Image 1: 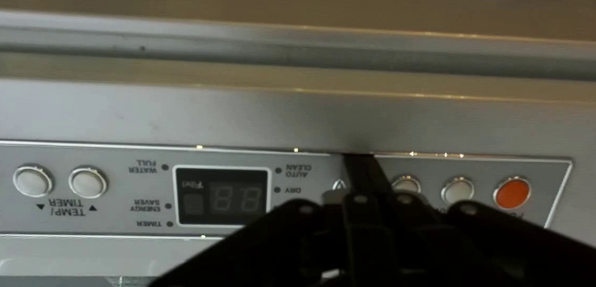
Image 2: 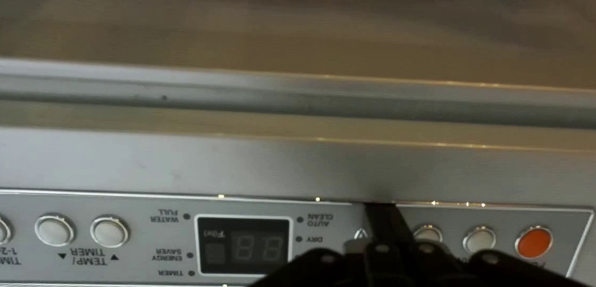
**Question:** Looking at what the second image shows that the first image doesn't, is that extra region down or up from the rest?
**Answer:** Up.

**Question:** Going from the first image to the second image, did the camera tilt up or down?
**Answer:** Up.

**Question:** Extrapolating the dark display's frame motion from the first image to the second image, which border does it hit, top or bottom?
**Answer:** Bottom.

